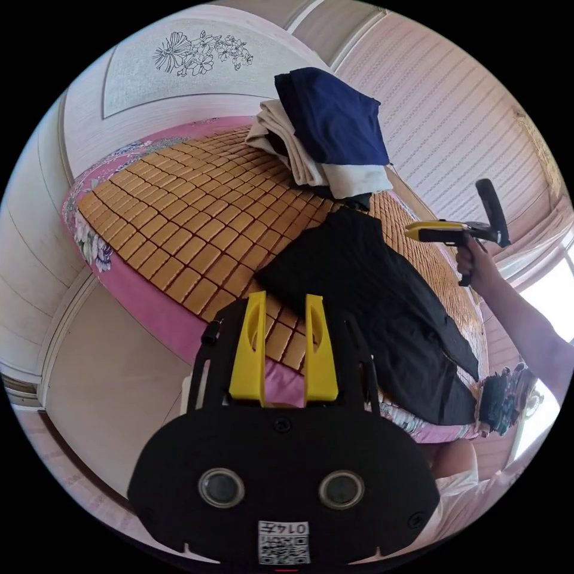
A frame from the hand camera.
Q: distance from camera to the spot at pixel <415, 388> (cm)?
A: 28.4 cm
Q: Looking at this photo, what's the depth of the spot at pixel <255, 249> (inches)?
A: 11.2 in
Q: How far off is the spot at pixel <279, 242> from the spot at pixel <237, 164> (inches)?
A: 11.5 in
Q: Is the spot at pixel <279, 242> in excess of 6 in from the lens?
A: Yes
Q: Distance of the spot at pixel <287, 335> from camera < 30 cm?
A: Yes
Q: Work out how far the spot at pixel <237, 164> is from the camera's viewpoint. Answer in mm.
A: 370 mm
